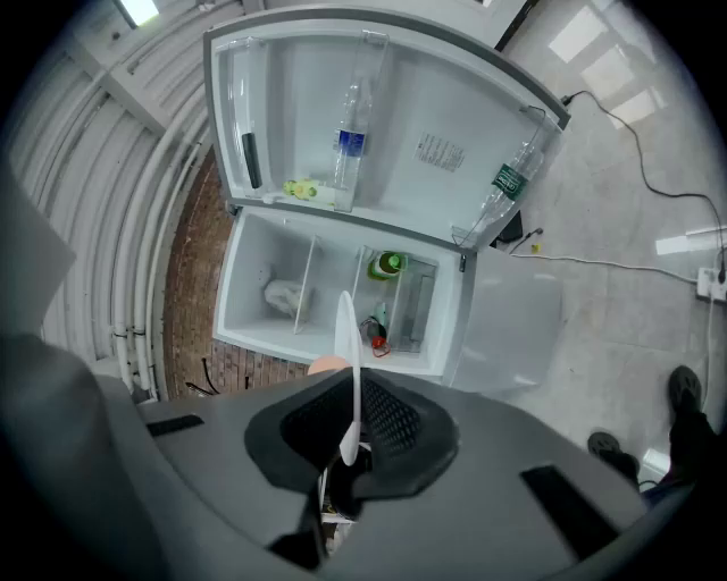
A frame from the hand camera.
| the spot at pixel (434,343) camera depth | 58.6 centimetres |
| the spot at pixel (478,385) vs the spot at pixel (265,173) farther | The spot at pixel (478,385) |
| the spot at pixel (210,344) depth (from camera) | 98.0 centimetres |
